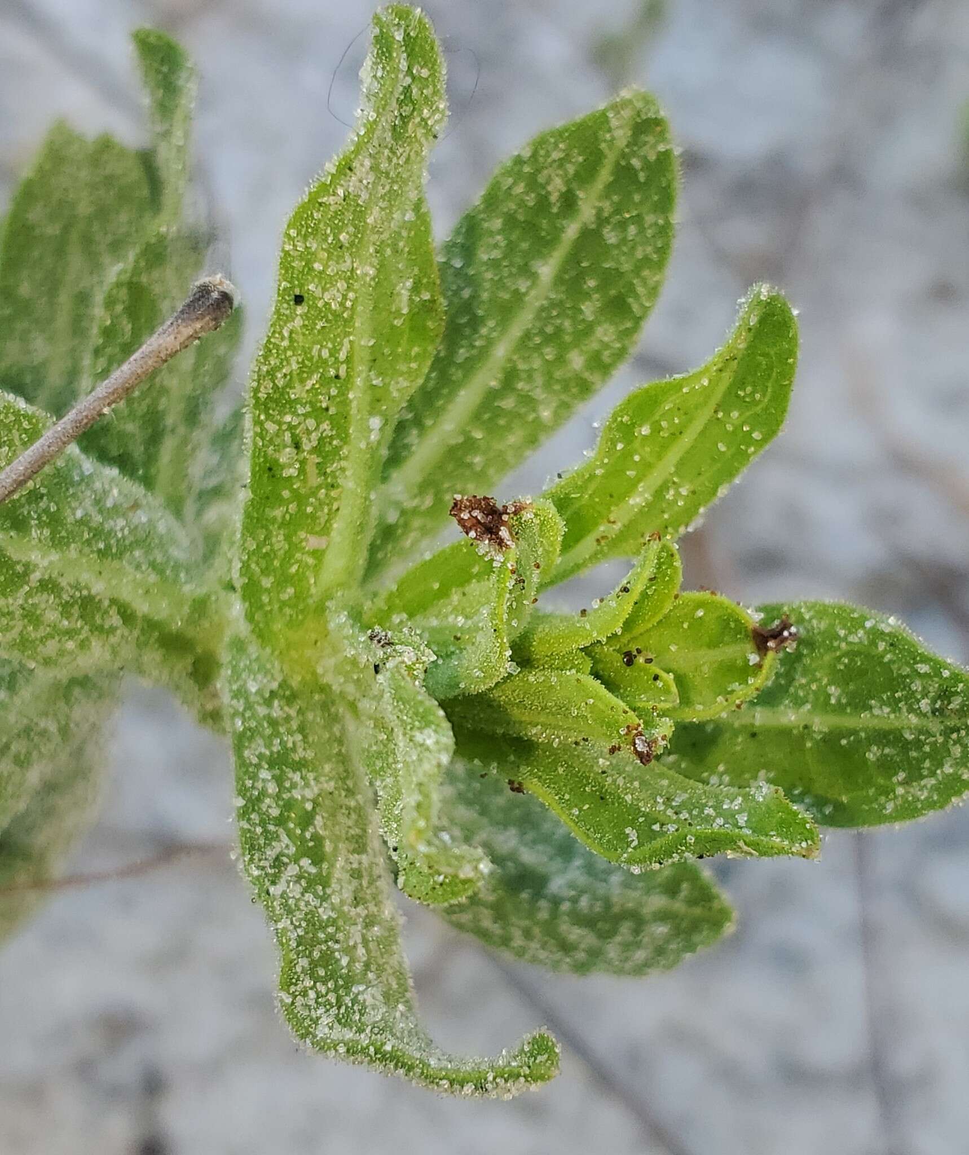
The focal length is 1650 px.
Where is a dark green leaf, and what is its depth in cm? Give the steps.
Pixel: (335, 889)
Edge pixels: (228, 647), (439, 1090)
Size in the image = √((439 − 228)² + (1090 − 647)²) = 491 px
Real size ≈ 2.8 cm
Depth = focal length × real size ÷ size in the image = 1650 × 2.8 ÷ 491 = 9.4 cm
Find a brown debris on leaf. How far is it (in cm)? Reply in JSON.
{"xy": [487, 520], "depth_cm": 8.3}
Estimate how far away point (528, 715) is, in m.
0.091
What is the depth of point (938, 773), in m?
0.096
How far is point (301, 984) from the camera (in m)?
0.087
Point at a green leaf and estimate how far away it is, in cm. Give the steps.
Pixel: (534, 309)
Edge pixels: (378, 573), (651, 98)
Size in the image = √((651 − 378)² + (573 − 98)²) = 548 px
Real size ≈ 3.5 cm
Depth = focal length × real size ÷ size in the image = 1650 × 3.5 ÷ 548 = 10.5 cm
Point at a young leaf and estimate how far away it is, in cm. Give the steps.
Pixel: (343, 339)
Edge pixels: (274, 643), (413, 10)
Size in the image = √((413 − 274)² + (643 − 10)²) = 648 px
Real size ≈ 3.6 cm
Depth = focal length × real size ÷ size in the image = 1650 × 3.6 ÷ 648 = 9.2 cm
